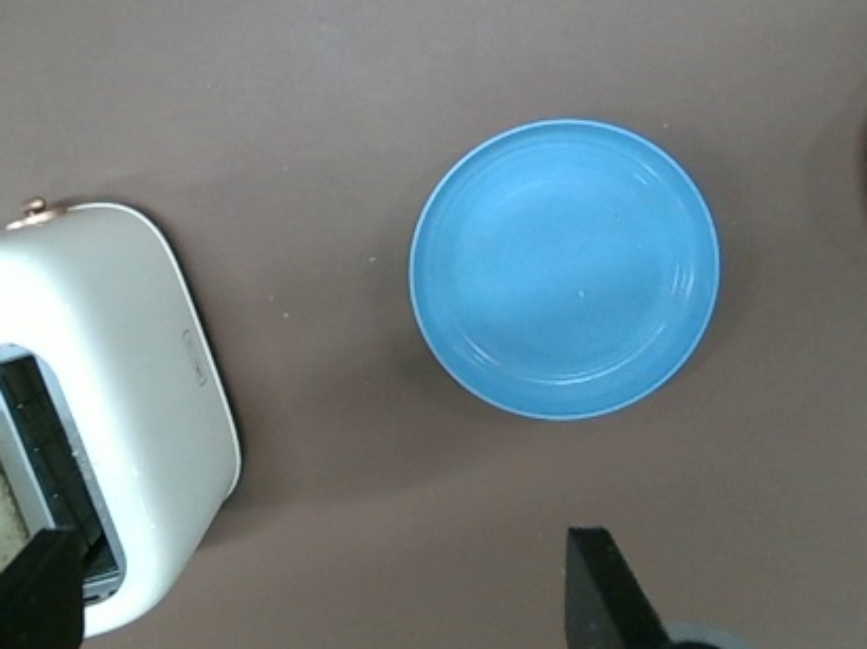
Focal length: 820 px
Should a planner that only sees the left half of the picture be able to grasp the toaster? Yes
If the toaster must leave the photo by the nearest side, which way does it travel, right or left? Left
